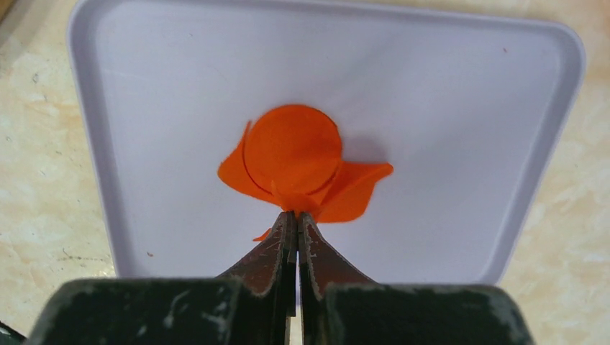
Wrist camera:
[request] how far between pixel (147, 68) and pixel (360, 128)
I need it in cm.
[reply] 13.7 centimeters
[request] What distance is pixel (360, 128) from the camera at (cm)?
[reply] I'd say 20.9 centimeters.
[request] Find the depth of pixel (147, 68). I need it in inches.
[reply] Around 7.2 inches.
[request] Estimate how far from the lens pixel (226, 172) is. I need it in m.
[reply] About 0.213 meters.
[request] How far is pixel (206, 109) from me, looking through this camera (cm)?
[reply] Somewhere near 19.6 centimeters.
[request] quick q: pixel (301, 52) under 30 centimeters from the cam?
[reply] yes
